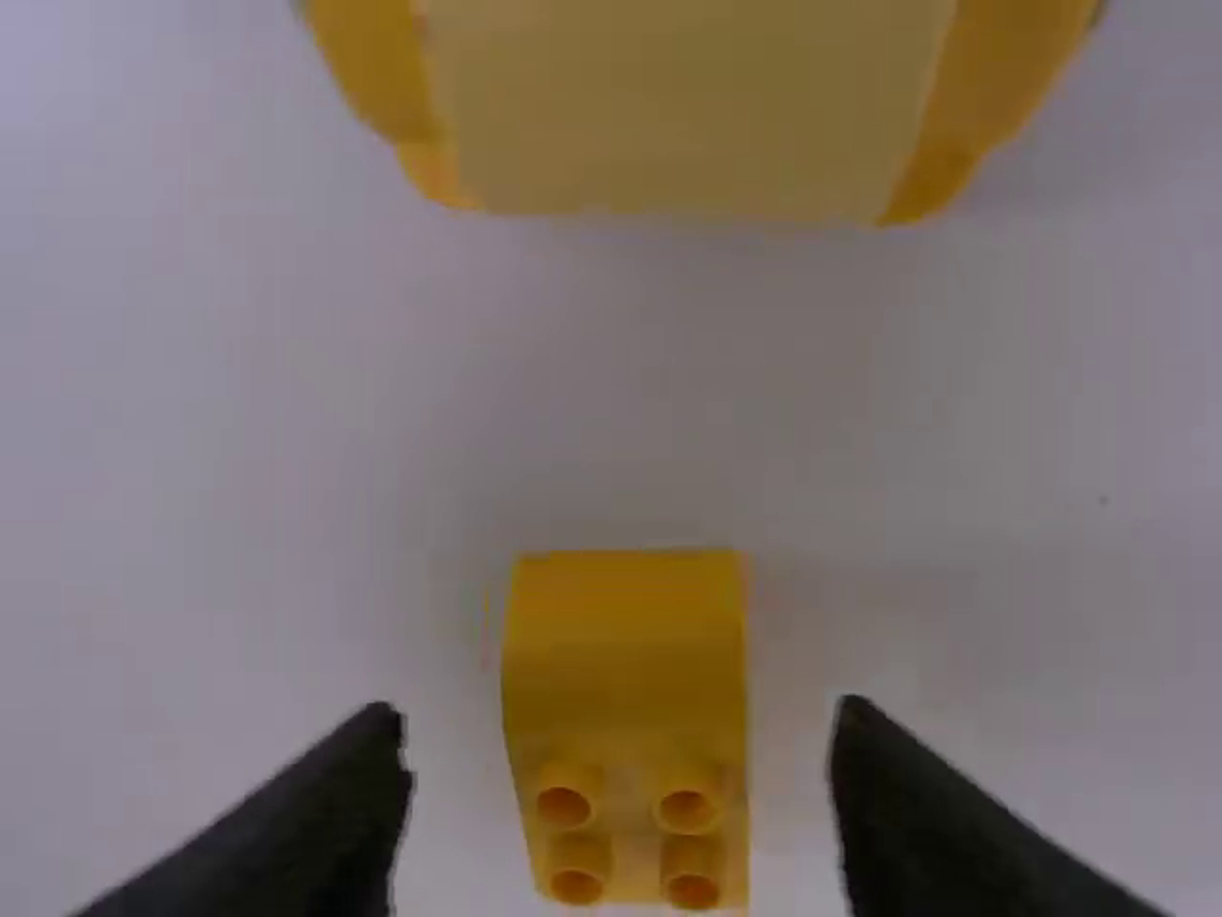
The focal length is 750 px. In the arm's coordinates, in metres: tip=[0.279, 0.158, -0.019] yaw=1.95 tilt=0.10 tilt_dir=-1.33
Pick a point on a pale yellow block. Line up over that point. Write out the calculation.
Pale yellow block: pixel (774, 109)
Spot straight below the gripper: (618, 741)
Error right in the picture ≈ 0.013 m
Error up in the picture ≈ 0.072 m
Picture right, in the arm's axes = (cos(yaw), sin(yaw)) = (cos(1.95), sin(1.95)) = (-0.370, 0.929)
Picture up, in the arm's axes = (-sin(yaw), cos(yaw)) = (-0.929, -0.370)
Move = error right * picture right + error up * picture up = 0.013 * (-0.370, 0.929) + 0.072 * (-0.929, -0.370) = (-0.072, -0.015) m
Target = tip + move = (0.279, 0.158) + (-0.072, -0.015) = (0.207, 0.143) m
Length of the move = sqrt((-0.072)^2 + (-0.015)^2) = 0.074 m
Lined up already (within 0.02 m)? 0.074 >= 0.02, so no
